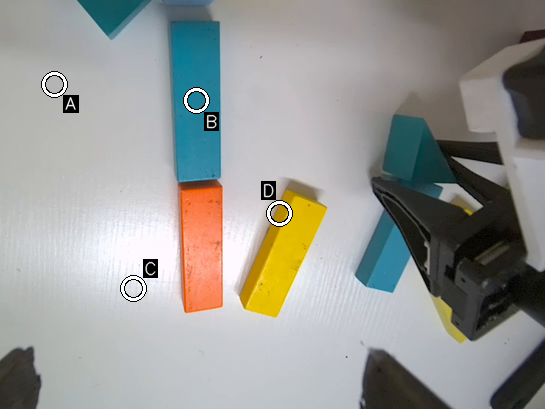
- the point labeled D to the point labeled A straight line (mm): 171
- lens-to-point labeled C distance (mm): 234
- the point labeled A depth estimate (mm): 171
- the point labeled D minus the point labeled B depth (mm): 60
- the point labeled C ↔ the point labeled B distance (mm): 136
